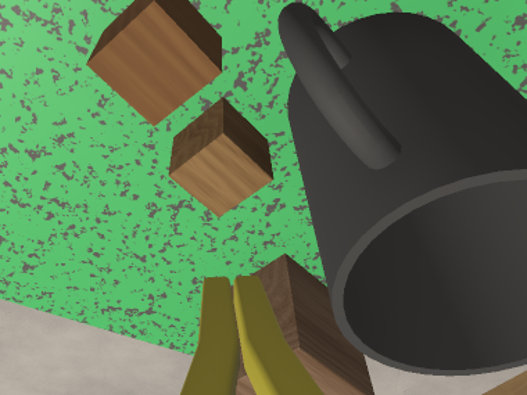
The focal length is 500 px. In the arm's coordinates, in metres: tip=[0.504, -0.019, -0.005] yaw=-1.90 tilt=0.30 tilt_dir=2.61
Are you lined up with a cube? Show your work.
Cube: pixel (221, 158)
Going straight down, the gripper lands at: (227, 139)
Gap right in the picture ≈ -0.002 m
Gap up in the picture ≈ -0.009 m
Picture right, in the arm's axes = (cos(yaw), sin(yaw)) = (cos(-1.90), sin(-1.90)) = (-0.323, -0.946)
Picture up, in the arm's axes = (-sin(yaw), cos(yaw)) = (0.946, -0.323)
Move = gap right × picture right + gap up × picture up = -0.002 × (-0.323, -0.946) + (-0.009) × (0.946, -0.323) = (-0.008, 0.005) m
New position = tip + move = (0.504, -0.019) + (-0.008, 0.005) = (0.496, -0.014) m
Distance to move = √((-0.008)² + 0.005²) = 0.009 m
Lined up (within 0.02 m)? 0.009 < 0.02, so yes
